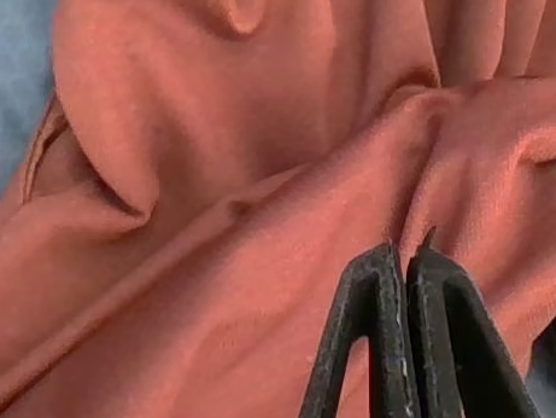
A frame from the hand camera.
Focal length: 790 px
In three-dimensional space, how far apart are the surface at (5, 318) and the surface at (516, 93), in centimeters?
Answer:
Around 18 cm, point to point.
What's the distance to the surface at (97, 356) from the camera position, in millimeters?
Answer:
220 mm or so.
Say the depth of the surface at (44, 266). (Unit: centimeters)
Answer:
Close to 22 cm.
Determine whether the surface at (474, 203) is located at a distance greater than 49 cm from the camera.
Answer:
no
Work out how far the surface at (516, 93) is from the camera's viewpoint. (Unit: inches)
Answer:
Around 10 in.
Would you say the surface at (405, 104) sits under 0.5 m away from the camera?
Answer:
yes
